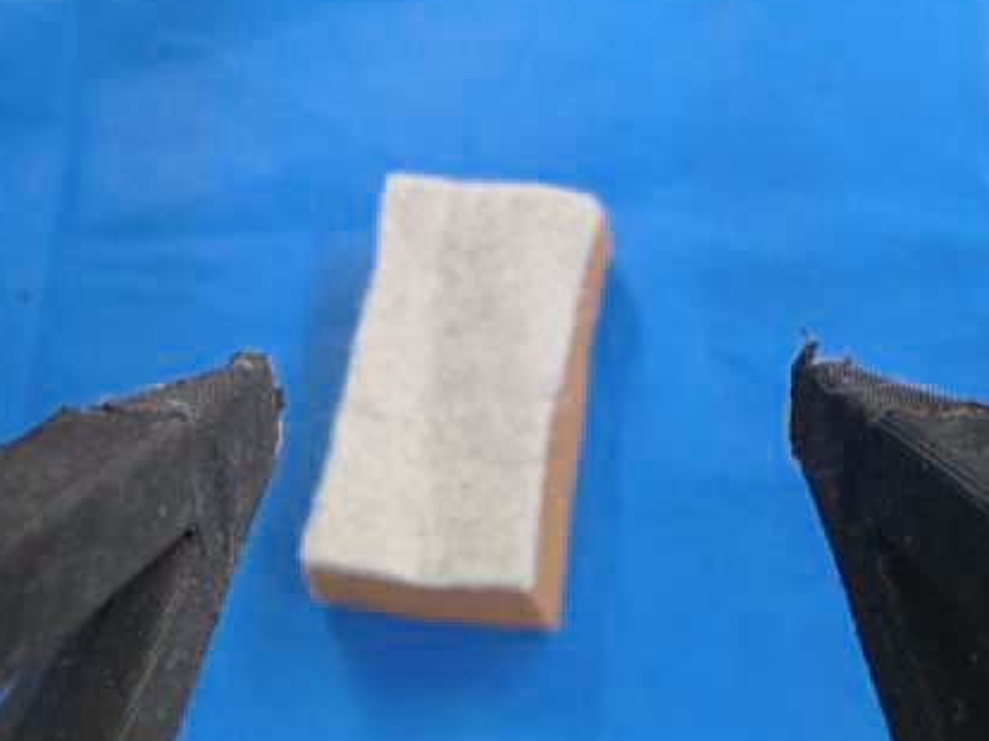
### Ignore everything else; how wide is the sponge @ 456,399 (millimetres)?
57mm

